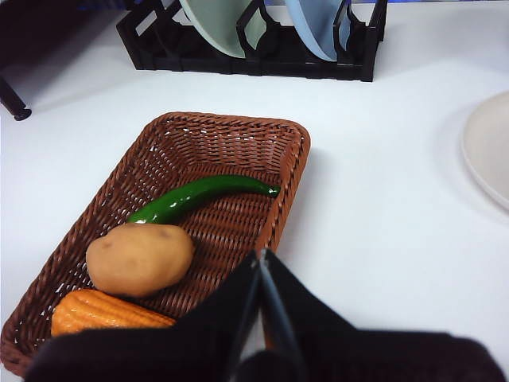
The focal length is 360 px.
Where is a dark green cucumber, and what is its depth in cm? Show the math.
Pixel: (199, 197)
Endpoints: (130, 215), (261, 181)
Size in the image = sqrt((261 - 130)**2 + (215 - 181)**2) = 135 px
Physical size ~ 13.8 cm
Distance = focal length * physical size / size in the image = 360 * 13.8 / 135 = 36.8 cm
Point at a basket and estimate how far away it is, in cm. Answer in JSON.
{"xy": [271, 139], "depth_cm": 39.6}
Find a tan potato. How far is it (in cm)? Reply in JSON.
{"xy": [139, 259], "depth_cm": 29.9}
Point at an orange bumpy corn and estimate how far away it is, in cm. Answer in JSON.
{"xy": [103, 311], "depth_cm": 29.1}
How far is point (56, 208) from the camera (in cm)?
45.5
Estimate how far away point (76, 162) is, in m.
0.51
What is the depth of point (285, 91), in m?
0.54
